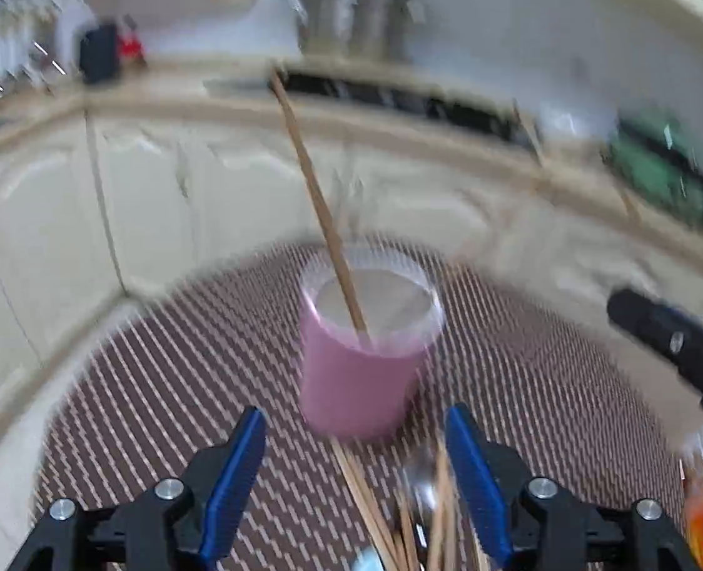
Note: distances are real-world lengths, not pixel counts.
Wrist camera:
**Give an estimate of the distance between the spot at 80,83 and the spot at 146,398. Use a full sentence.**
Between the spot at 80,83 and the spot at 146,398, the distance is 135.3 cm.

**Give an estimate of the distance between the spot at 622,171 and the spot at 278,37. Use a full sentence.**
Between the spot at 622,171 and the spot at 278,37, the distance is 114.1 cm.

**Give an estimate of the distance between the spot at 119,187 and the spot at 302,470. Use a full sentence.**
Between the spot at 119,187 and the spot at 302,470, the distance is 105.7 cm.

